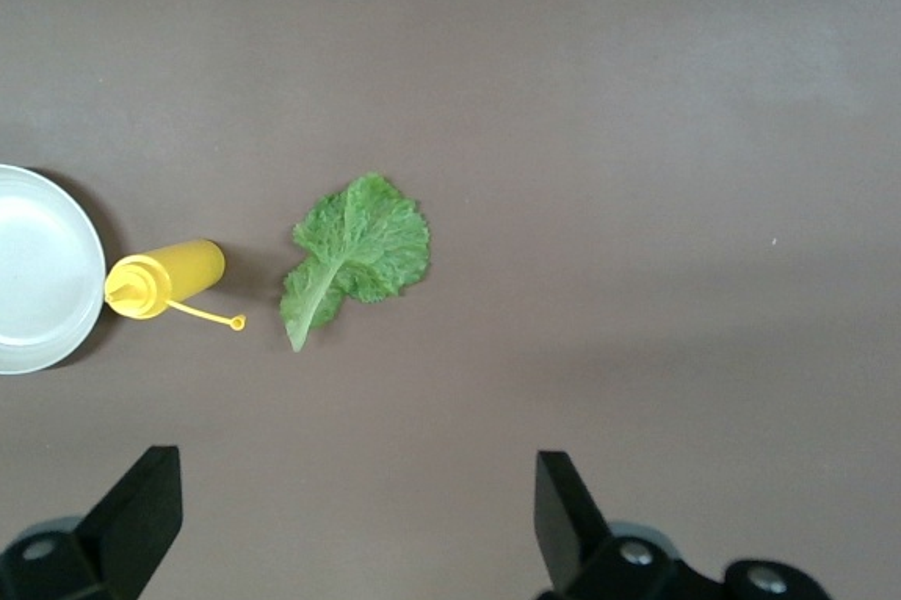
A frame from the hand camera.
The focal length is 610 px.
Looking from the camera, where would a wedge on the yellow squeeze bottle near (146,284) stop it from drifting sideways into the leaf, left or right? -> right
Which side of the leaf would I tap, left or right as seen in the image, to move it closer to the yellow squeeze bottle near (146,284)? -> right
